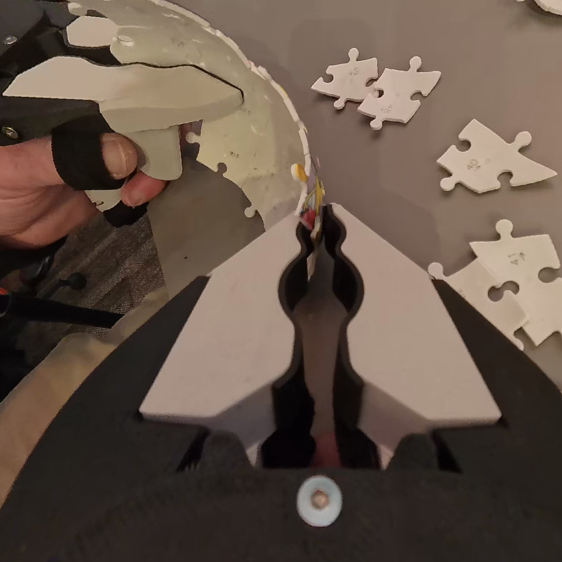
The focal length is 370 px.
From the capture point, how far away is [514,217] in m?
0.128

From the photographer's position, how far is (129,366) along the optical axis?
0.077 meters

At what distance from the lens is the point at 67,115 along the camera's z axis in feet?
0.492

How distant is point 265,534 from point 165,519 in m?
0.013

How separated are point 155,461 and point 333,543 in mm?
29

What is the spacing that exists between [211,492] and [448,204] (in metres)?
0.133

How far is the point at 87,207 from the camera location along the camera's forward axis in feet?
0.815

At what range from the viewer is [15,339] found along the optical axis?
1.808 metres

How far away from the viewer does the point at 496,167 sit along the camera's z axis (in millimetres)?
133

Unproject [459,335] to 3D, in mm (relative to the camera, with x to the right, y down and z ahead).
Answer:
(39, 11, 78)

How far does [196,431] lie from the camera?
2.62 inches

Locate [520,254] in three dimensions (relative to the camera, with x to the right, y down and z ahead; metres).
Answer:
(0.085, -0.010, 0.123)

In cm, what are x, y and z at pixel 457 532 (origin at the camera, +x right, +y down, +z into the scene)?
(2.3, 3.1, 4.8)

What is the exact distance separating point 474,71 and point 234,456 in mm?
175

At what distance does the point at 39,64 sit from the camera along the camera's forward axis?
17.9 centimetres

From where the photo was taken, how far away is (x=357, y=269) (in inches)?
3.81
